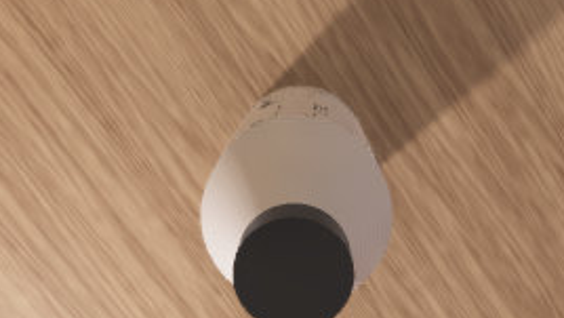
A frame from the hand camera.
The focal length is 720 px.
How far does the camera sit from the bottle located at (297, 241)? Reply in plain English.
The picture puts the bottle located at (297, 241) at a depth of 0.173 meters.
Let me know the depth of pixel (514, 251). Reply in plain English.
The depth of pixel (514, 251) is 0.342 meters.
Report the depth value at pixel (34, 24). Reply in plain English.
Measured from the camera, pixel (34, 24) is 0.329 meters away.
Guess how far pixel (251, 148) is from the lens. Reply in plain English.
The z-distance from the camera to pixel (251, 148) is 0.214 meters.
What depth does the camera see pixel (350, 22) at? Reply in plain English.
The distance from the camera to pixel (350, 22) is 0.324 meters.
Compute the depth of pixel (499, 142) in camera coordinates. Reply in plain English.
From the viewpoint of this photo, pixel (499, 142) is 0.332 meters away.
